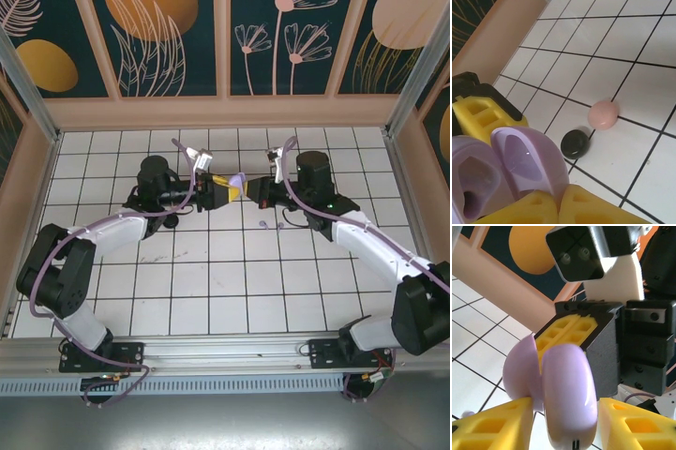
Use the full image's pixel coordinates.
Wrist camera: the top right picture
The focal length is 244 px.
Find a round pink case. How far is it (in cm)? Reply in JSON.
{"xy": [603, 114], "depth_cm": 37.3}
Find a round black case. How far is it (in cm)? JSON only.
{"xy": [575, 143], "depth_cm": 38.1}
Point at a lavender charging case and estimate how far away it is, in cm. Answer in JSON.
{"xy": [473, 177], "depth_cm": 8.4}
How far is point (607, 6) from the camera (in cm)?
53.6
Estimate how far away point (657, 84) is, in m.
0.361
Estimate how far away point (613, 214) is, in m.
0.070
